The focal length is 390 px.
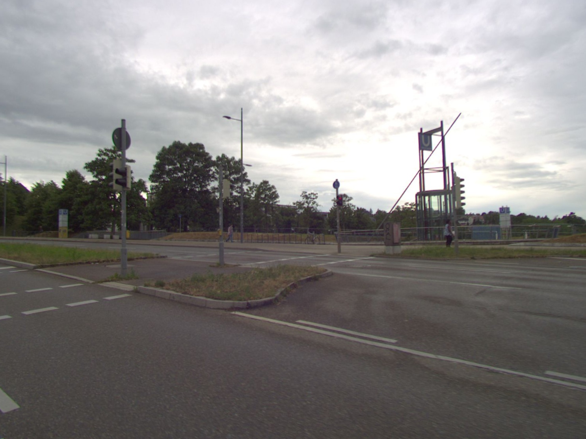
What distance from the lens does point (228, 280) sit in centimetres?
1111

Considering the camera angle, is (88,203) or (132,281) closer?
(132,281)

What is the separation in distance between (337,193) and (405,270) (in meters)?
6.96

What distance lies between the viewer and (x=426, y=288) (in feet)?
31.1

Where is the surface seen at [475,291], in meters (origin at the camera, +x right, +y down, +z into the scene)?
(4.03, 1.56, 8.94)

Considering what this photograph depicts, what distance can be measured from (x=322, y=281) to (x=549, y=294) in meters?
4.86

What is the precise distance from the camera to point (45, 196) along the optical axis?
62.7 m

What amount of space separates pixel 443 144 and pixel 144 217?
33.8m

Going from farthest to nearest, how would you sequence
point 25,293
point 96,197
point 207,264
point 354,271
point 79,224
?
point 79,224
point 96,197
point 207,264
point 354,271
point 25,293

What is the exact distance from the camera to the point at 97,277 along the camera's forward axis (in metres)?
11.3

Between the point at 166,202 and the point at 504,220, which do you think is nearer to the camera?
the point at 504,220

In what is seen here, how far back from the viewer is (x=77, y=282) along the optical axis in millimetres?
10392

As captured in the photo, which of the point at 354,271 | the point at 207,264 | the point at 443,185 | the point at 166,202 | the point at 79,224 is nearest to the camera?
the point at 354,271

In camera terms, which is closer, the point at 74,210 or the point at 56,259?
the point at 56,259

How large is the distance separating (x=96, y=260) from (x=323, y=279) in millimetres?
10930

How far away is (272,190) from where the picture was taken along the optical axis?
7042 centimetres

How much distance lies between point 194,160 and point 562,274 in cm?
5371

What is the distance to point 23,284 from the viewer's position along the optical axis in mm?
10287

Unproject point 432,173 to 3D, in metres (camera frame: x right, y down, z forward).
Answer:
(13.92, -4.48, 40.05)

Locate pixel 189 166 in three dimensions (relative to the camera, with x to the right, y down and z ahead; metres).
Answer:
(-16.52, -8.15, 61.79)

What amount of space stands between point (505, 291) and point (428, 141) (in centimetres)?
3350

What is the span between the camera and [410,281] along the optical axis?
10830mm

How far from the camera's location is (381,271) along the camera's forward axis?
44.0ft
